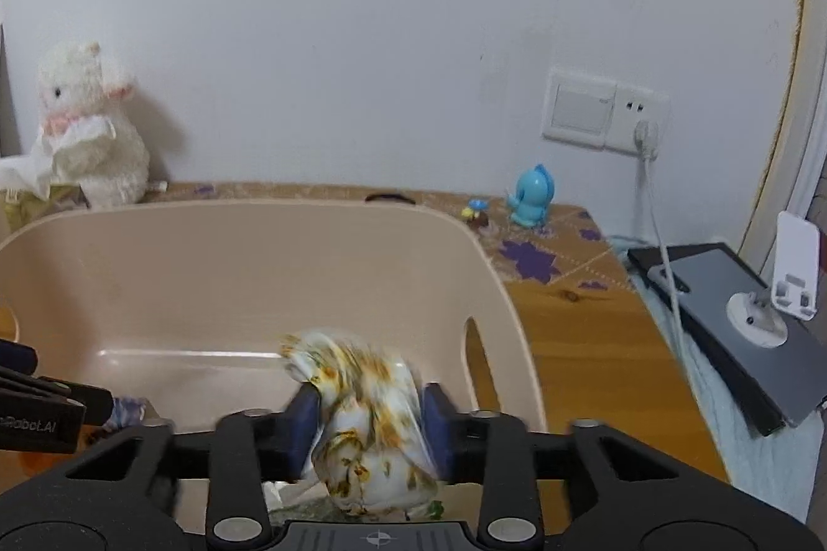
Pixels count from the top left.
Judging by eye, the blue toy @ (533, 196) is forty-eight centimetres from the camera.
Side to side, the width of the blue toy @ (533, 196) is about four centimetres.
